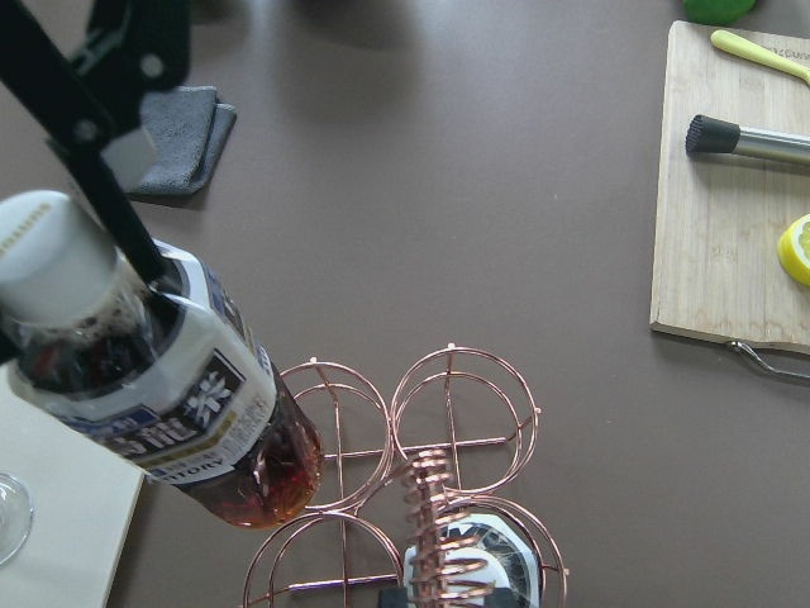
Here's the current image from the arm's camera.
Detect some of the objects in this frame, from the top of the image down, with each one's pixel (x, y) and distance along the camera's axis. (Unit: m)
- yellow-green spoon: [727, 41], 0.564 m
- gray folded cloth: [189, 128], 0.553 m
- black and silver muddler: [705, 133], 0.503 m
- wooden cutting board: [720, 219], 0.499 m
- copper wire bottle rack: [425, 416], 0.459 m
- clear glass: [17, 509], 0.437 m

